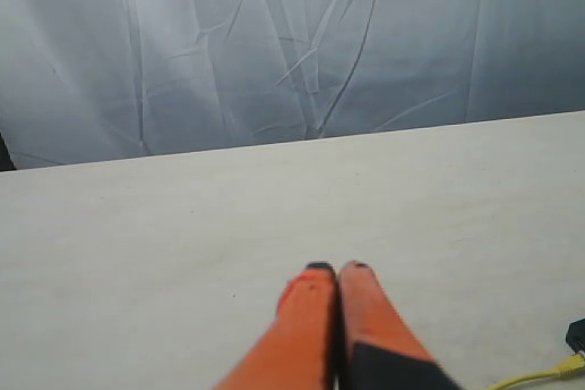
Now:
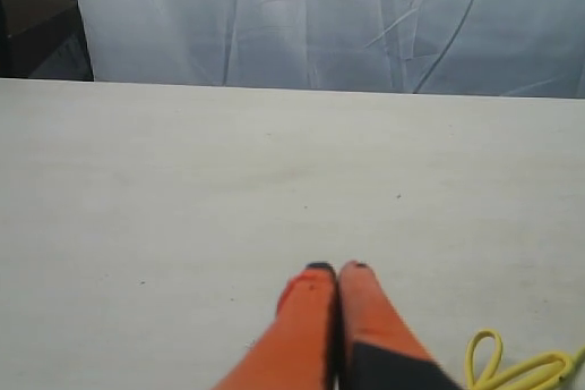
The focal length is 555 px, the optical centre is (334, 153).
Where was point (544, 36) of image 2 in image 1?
[434, 59]
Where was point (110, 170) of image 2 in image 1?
[47, 282]
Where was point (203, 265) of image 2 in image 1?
[150, 379]
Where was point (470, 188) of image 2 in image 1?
[375, 247]
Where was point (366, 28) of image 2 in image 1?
[271, 71]
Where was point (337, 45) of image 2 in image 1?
[246, 89]
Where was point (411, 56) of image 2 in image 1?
[317, 89]
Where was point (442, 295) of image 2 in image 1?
hidden
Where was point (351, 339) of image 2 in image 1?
on the gripper
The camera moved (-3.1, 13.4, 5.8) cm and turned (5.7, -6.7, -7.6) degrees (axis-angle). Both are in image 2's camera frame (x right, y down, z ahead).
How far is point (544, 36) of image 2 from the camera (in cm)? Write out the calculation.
Same point in image 1: (434, 59)
Lens distortion: small
With the camera's turn undone = (434, 59) rotated by (-5.7, 6.7, 7.6) degrees = (509, 132)
Shift in y = 132 - 36 = 96 px
Pixels from centre = 132 - 153 = -21 px
Depth = (focal length * move down - pixels from centre * move ahead) / shift = (555 * 13.4 - (-21) * 5.8) / 96 = (7437 - (-121.8)) / 96 = 7558.8 / 96 = 78.7 cm
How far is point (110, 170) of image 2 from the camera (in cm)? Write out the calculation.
Same point in image 1: (47, 282)
Lens distortion: small
With the camera's turn undone = (47, 282) rotated by (-5.7, 6.7, 7.6) degrees = (102, 299)
Shift in y = 299 - 170 = 129 px
Pixels from centre = 299 - 153 = 146 px
Depth = (focal length * move down - pixels from centre * move ahead) / shift = (555 * 13.4 - 146 * 5.8) / 129 = (7437 - 846.8) / 129 = 6590.2 / 129 = 51.1 cm
